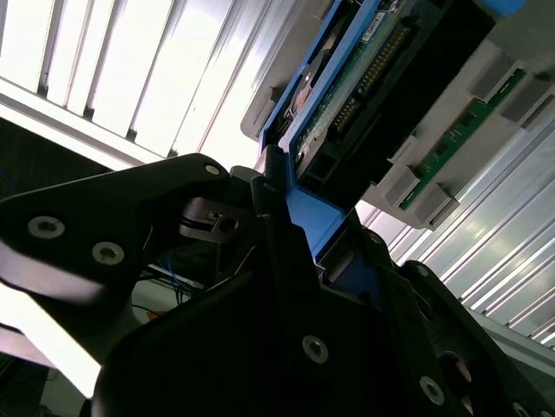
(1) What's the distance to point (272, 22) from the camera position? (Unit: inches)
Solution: 10.3 inches
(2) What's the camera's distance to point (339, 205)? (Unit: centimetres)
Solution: 13.1 centimetres
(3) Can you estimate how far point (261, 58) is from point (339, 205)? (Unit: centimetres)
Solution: 19.0 centimetres
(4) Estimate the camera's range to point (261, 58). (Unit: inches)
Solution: 10.8 inches
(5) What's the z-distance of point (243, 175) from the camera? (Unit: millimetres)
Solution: 126 millimetres
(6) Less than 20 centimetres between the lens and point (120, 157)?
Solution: no
